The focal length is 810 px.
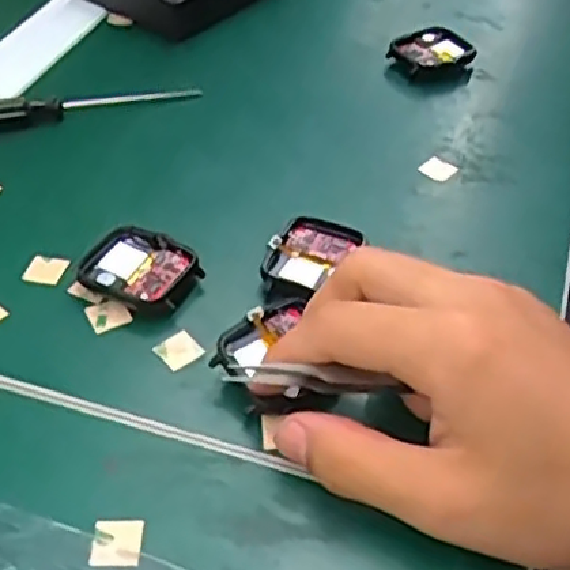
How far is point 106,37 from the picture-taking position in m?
0.48

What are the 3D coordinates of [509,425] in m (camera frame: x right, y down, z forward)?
(0.065, 0.040, 0.232)

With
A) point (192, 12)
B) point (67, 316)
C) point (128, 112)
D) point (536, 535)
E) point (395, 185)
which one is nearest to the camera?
point (536, 535)

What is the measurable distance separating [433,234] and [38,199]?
18.4 cm

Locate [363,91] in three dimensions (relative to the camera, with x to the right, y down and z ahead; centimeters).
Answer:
(4.4, -10.8, 45.4)

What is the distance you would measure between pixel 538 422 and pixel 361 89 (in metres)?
0.27

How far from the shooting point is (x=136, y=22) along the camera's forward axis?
0.50 metres

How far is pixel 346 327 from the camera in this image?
0.26m

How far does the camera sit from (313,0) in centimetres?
54.3

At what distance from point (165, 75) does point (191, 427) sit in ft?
0.76

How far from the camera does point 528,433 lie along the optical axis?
0.758ft

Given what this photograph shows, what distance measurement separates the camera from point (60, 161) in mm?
401

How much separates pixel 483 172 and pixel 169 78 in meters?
0.18

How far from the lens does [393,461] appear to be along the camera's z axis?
0.802ft

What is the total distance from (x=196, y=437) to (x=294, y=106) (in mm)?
220

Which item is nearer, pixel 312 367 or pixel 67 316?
pixel 312 367

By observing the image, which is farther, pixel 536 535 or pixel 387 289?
pixel 387 289

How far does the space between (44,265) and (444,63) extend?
0.25 meters

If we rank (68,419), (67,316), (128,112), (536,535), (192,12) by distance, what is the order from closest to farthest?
(536,535) → (68,419) → (67,316) → (128,112) → (192,12)

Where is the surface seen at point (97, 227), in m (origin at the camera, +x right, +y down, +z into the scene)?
(-0.084, -0.026, 0.369)

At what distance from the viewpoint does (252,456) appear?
284mm

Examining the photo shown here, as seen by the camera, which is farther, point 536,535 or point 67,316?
point 67,316

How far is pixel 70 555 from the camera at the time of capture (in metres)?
0.25
